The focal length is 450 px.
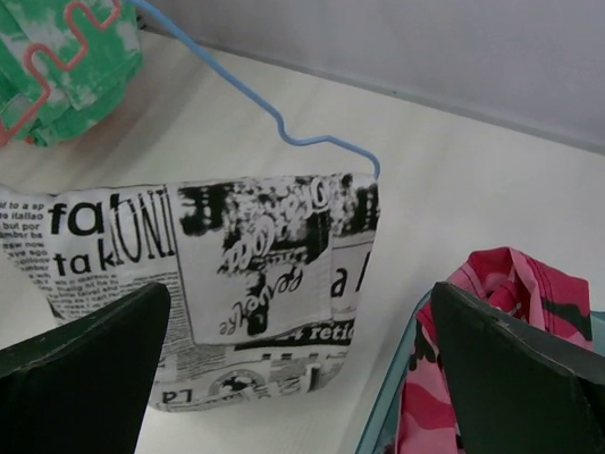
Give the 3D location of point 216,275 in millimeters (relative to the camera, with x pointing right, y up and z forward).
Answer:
(-55, -31, 283)

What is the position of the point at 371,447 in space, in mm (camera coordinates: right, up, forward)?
(60, -190, 379)

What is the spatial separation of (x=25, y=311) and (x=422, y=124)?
0.62 meters

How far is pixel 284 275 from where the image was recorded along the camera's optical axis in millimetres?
298

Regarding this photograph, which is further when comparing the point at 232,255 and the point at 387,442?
the point at 387,442

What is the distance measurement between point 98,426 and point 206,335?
0.710ft

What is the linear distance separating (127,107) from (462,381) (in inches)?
31.19

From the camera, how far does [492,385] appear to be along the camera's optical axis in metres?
0.10

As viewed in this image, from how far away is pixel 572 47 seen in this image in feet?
1.84

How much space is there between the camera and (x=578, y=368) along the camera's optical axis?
78mm

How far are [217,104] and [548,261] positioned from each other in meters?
0.56

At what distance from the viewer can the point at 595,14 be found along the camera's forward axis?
0.52 metres

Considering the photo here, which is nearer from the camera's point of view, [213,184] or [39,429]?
[39,429]

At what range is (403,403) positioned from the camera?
35.9 cm

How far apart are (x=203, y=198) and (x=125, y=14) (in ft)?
1.52

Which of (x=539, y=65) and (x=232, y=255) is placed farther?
(x=539, y=65)

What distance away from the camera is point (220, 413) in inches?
19.01

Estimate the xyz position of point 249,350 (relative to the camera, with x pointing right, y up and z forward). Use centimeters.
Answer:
(-4.1, -9.4, 33.8)

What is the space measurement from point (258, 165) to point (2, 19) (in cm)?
34.6

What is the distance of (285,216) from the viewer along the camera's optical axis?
277 mm

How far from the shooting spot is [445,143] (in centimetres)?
65.6

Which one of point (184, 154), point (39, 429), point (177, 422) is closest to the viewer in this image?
point (39, 429)

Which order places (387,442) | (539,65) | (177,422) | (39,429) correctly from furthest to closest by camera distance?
1. (539,65)
2. (177,422)
3. (387,442)
4. (39,429)
